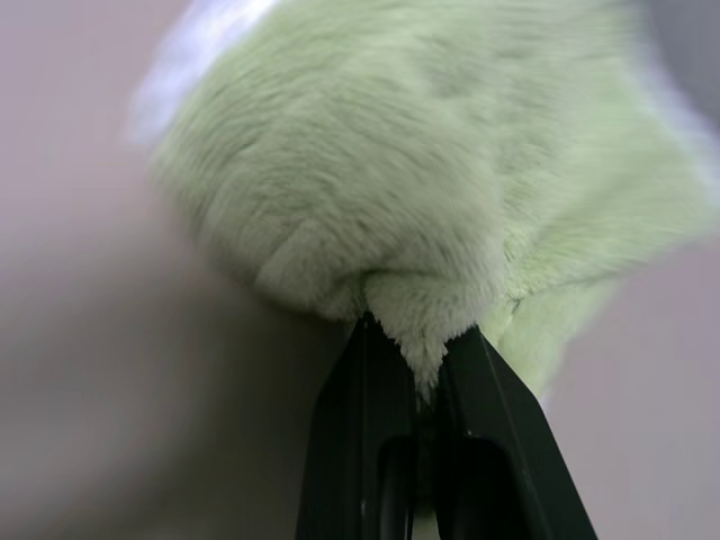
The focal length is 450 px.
<question>Please report the distance between the lens and the surface at column 293, row 261.
1: 178 mm
2: 114 mm
3: 73 mm
4: 47 mm</question>
<answer>3: 73 mm</answer>
<question>depth of the surface at column 258, row 159
1: 134 mm
2: 69 mm</question>
<answer>2: 69 mm</answer>
<question>Can you tell me which is farther away, the surface at column 608, row 244 or the surface at column 389, row 42?
1: the surface at column 389, row 42
2: the surface at column 608, row 244</question>
<answer>2: the surface at column 608, row 244</answer>
<question>Give me the direct distance from the surface at column 270, row 34 to the surface at column 258, row 159.</question>
<answer>19 mm</answer>
<question>I'd like the distance from the camera to the surface at column 309, row 167.
1: 198 mm
2: 115 mm
3: 341 mm
4: 67 mm</question>
<answer>4: 67 mm</answer>
